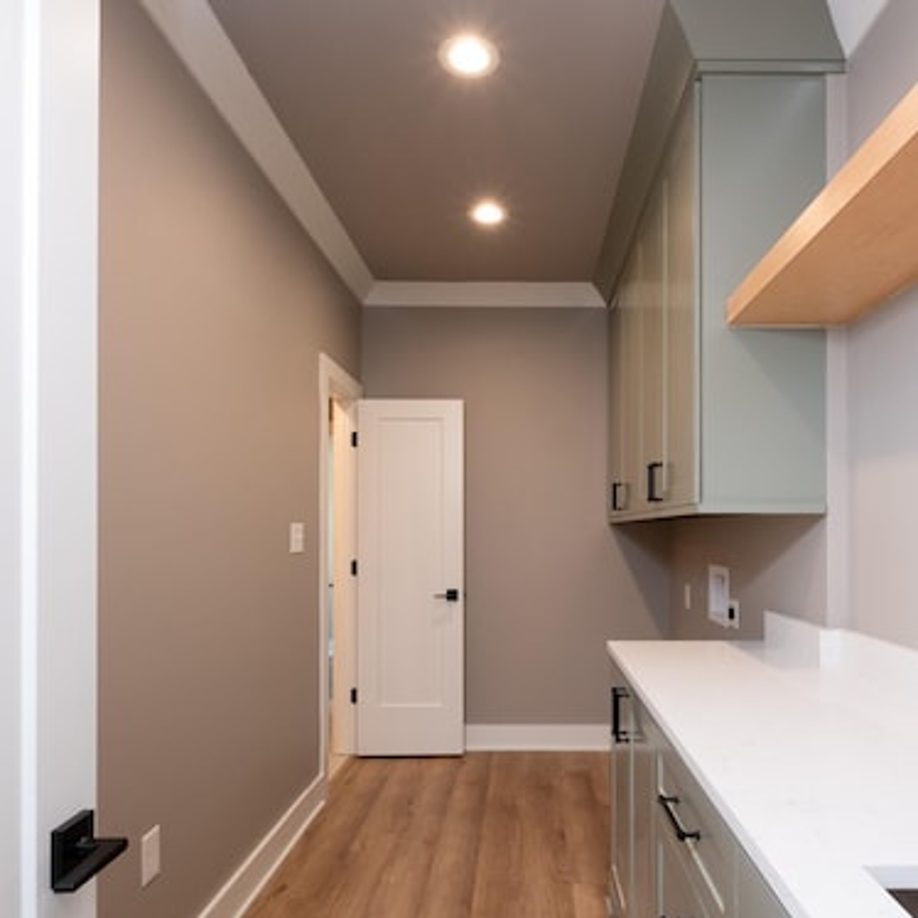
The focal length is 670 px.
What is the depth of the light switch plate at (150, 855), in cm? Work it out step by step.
Edge pixels: (150, 827), (150, 883)
Real size ≈ 13.9 cm
Size in the image = 883 − 827 = 56 px
Distance = focal length × real size ÷ size in the image = 670 × 13.9 ÷ 56 = 166.3 cm
